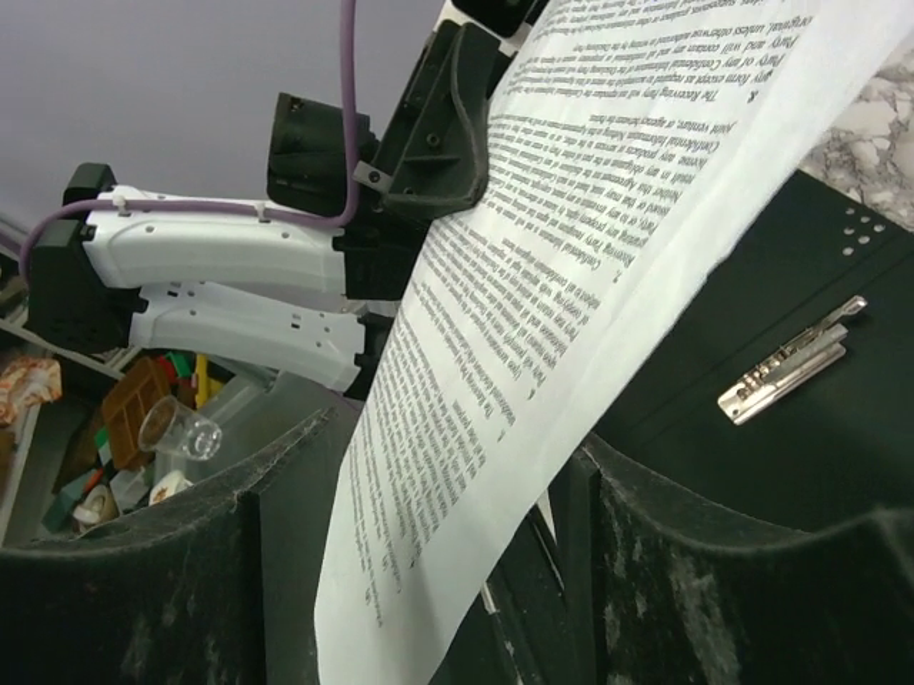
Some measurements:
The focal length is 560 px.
Operator: What's the end-to-end length of the metal clip? Report lengths in metres. Digits only.
Robot: 0.112
Operator: Quick check: width of the metal clip? Report lengths in metres. Digits only.
Robot: 0.031
Operator: Estimate depth: the metal clip. Report lengths in metres. Digits only.
Robot: 0.445
